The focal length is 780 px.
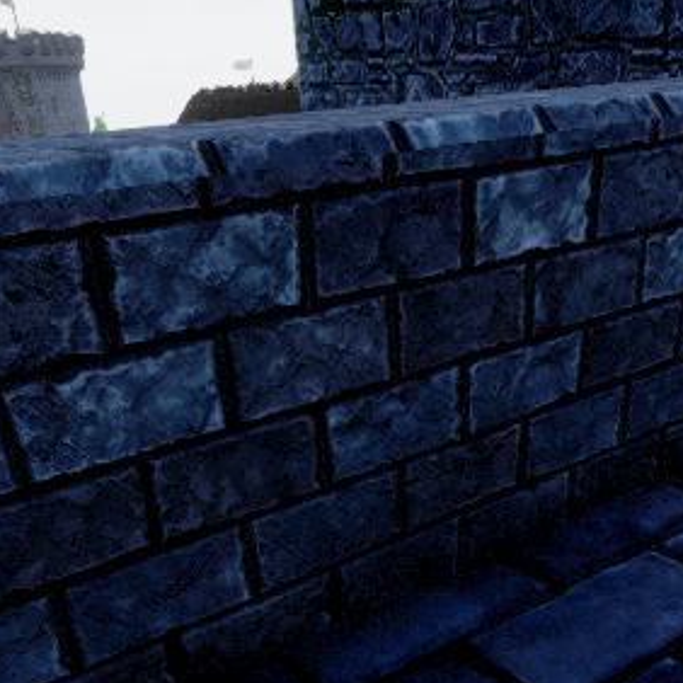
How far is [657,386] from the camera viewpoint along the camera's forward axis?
213 centimetres

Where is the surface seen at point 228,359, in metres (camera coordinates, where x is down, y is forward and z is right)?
(0.04, 1.38, -0.20)

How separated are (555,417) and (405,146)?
0.79 metres

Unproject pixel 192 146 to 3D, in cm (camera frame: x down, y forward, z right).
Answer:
(-29, 132, -24)

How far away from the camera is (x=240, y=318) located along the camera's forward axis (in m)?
1.38

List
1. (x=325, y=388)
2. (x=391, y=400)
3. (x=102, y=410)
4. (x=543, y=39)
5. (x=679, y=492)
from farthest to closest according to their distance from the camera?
(x=543, y=39), (x=679, y=492), (x=391, y=400), (x=325, y=388), (x=102, y=410)

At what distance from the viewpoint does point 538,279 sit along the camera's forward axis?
69.9 inches

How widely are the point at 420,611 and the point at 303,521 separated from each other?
1.25 feet

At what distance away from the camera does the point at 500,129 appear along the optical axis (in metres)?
1.64

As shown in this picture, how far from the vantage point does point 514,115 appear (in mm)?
1685

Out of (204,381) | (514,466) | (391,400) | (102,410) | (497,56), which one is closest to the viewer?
(102,410)

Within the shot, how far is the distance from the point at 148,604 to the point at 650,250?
1.44 meters

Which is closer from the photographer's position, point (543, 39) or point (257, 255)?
point (257, 255)

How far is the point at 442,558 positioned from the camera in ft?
5.90

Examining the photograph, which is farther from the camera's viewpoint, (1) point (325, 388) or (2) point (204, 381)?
(1) point (325, 388)

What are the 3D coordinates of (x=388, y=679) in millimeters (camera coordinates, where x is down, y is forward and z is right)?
(704, 1506, 98)

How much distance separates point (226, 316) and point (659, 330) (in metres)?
1.25

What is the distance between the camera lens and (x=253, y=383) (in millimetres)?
1417

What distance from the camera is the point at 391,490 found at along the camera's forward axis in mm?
1660

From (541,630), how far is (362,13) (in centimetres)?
868

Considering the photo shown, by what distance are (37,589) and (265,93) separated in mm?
48619

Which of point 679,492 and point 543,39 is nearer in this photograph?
point 679,492

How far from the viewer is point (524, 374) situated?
5.96 feet
